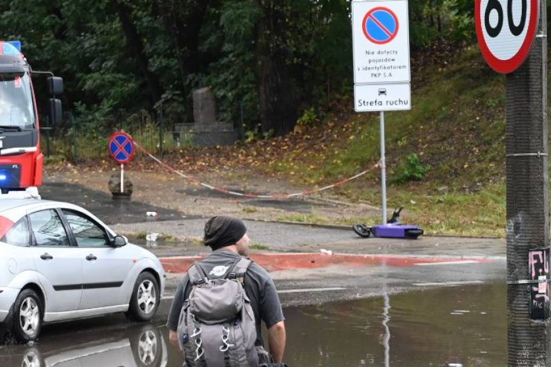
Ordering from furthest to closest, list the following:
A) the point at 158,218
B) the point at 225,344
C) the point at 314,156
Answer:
the point at 314,156 > the point at 158,218 > the point at 225,344

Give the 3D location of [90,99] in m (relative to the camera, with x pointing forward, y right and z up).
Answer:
(45.91, -5.92, 2.69)

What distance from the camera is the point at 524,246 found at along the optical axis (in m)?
8.53

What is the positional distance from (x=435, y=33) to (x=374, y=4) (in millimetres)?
15646

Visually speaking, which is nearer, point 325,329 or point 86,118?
point 325,329

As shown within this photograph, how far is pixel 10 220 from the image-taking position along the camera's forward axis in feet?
49.0

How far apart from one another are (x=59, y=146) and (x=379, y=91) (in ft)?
56.0

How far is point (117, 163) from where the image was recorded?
120 feet

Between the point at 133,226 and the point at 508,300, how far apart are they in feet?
59.0

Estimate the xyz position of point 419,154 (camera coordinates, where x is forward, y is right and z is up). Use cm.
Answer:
(3217, 320, 65)

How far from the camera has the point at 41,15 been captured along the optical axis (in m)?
46.5

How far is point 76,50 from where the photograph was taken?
4553 cm

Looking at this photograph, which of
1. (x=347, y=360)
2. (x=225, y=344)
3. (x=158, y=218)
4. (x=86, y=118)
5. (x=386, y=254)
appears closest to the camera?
(x=225, y=344)

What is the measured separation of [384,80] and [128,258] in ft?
30.6

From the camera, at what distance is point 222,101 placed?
40.5 meters

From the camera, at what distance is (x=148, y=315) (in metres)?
16.4

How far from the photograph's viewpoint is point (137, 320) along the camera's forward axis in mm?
16344

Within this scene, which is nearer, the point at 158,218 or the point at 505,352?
the point at 505,352

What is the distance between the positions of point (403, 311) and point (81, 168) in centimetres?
2155

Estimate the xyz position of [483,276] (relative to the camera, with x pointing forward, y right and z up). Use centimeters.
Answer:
(1936, 278, -125)

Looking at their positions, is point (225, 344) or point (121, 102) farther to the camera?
point (121, 102)

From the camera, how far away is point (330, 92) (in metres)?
39.3

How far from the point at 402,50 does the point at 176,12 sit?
1865cm
